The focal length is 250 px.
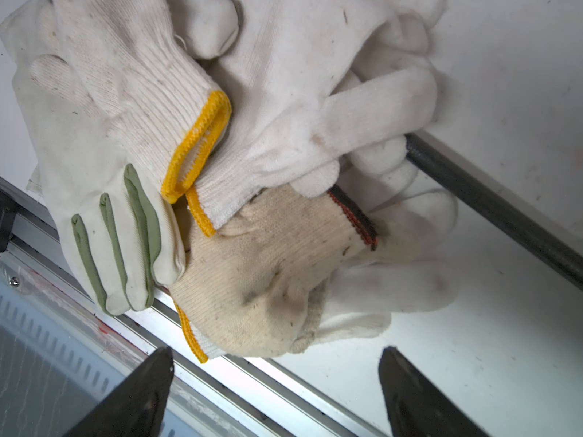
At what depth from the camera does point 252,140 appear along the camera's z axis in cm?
14.3

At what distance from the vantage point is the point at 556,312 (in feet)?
0.526

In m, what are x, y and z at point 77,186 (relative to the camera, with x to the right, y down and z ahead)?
(-0.177, -0.024, 0.189)

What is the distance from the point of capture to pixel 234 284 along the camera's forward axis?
13.9 cm

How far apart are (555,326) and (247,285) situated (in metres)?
0.187

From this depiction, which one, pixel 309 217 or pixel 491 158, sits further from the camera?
pixel 491 158

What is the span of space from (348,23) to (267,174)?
0.254ft

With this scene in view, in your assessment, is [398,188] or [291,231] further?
[398,188]

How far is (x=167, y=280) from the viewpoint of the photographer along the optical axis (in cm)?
15.6

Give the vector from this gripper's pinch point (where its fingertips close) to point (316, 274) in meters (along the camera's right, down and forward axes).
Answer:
(0.020, -0.021, 0.044)

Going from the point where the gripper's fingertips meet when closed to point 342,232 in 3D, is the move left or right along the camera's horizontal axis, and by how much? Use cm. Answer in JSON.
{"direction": "right", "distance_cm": 3.3}

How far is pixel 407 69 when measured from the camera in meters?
0.128

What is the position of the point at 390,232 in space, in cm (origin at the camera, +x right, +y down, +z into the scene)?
(5.5, 0.7, 14.2)

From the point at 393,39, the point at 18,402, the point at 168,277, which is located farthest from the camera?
the point at 18,402

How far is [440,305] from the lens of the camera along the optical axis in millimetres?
165

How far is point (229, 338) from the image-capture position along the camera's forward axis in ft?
0.484

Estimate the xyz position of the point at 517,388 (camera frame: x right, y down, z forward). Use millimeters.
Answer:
(143, 101, 168)

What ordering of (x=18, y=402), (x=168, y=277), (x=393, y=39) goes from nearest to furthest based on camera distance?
(x=393, y=39), (x=168, y=277), (x=18, y=402)

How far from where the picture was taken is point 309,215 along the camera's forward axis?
0.133m

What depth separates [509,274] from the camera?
16.2 centimetres

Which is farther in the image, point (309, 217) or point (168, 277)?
point (168, 277)

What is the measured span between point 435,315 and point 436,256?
0.038 metres

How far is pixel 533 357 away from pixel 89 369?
354 mm

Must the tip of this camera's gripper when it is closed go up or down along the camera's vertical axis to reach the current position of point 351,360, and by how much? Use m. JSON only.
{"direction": "down", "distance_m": 0.047}

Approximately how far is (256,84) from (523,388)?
24.2 cm

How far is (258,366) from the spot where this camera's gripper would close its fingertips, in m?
0.121

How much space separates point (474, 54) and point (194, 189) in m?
0.184
